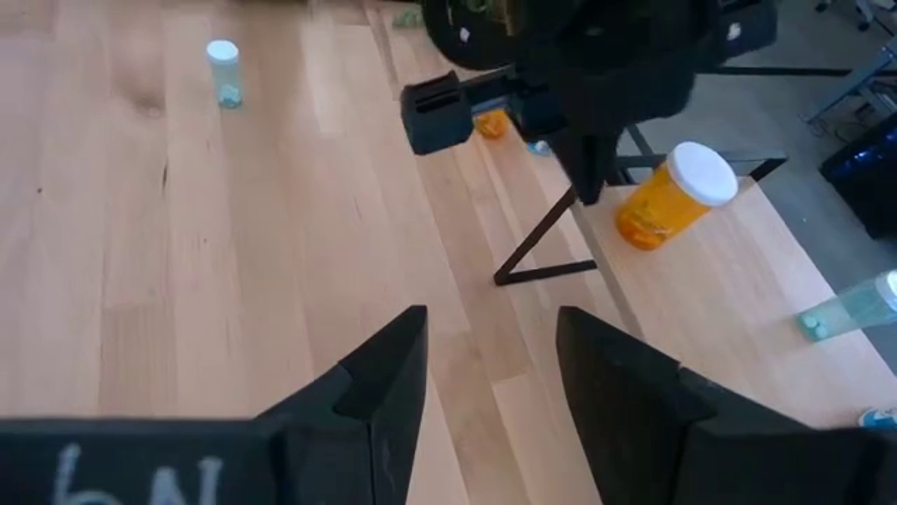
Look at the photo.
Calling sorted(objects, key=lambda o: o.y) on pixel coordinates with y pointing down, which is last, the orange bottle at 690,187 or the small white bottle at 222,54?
the orange bottle
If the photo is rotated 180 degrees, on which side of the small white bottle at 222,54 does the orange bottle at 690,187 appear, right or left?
left
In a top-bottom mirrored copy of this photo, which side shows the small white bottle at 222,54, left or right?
left
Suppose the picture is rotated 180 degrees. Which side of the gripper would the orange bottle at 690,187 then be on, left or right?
left
